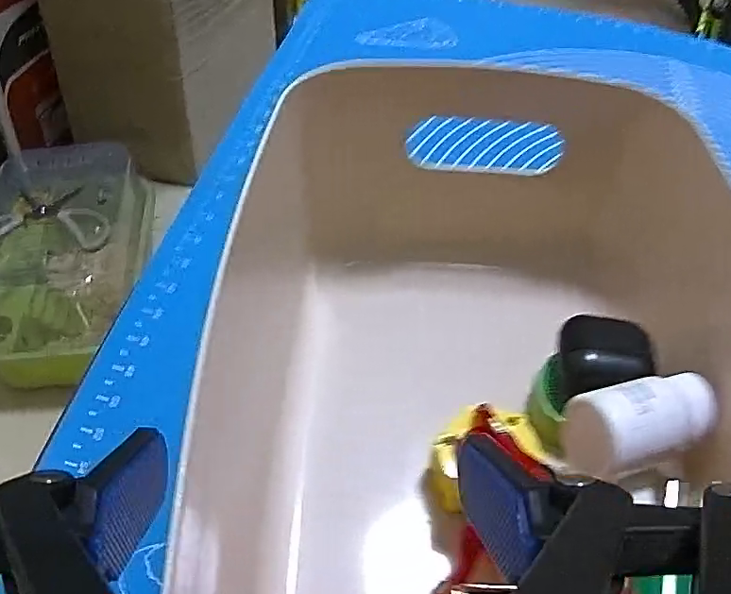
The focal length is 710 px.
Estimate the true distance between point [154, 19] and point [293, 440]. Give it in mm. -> It comes to 813 millimeters.
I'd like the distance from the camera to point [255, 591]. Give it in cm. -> Somewhere near 25.4 centimeters.
